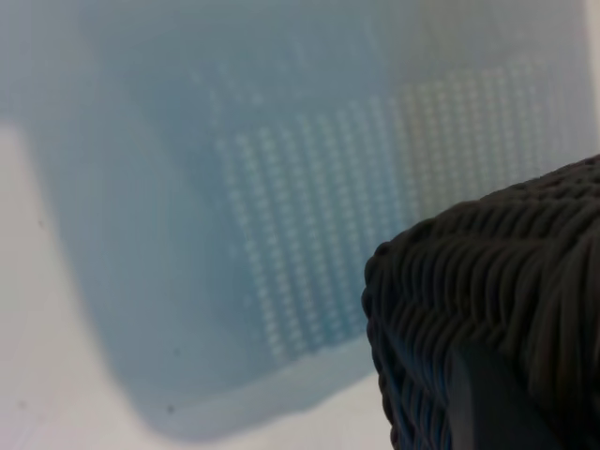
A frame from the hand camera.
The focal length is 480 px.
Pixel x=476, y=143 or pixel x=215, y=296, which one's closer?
Pixel x=215, y=296
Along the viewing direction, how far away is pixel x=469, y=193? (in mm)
332 millimetres
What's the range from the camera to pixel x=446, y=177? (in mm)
321 millimetres
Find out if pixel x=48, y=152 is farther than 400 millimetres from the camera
No
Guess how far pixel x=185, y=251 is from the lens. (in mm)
235 millimetres
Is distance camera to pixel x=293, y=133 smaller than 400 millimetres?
Yes
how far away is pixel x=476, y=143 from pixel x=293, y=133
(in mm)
142 millimetres
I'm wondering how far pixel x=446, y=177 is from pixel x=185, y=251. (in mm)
179 millimetres
